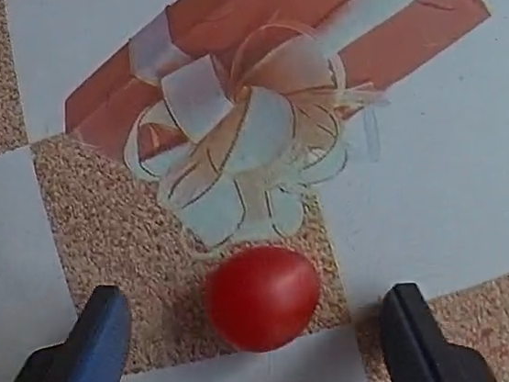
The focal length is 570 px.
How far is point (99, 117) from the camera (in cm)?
13.7
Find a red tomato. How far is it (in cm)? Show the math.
Location: (264, 290)
Edge pixels: (216, 328), (312, 264)
Apparent size = sqrt((312 - 216)^2 + (328 - 264)^2) = 115 px
Physical size ≈ 2.5 cm
Depth = focal length * physical size / apparent size = 570 * 2.5 / 115 = 12.4 cm
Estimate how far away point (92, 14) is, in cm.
13.9
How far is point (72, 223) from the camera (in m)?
0.137
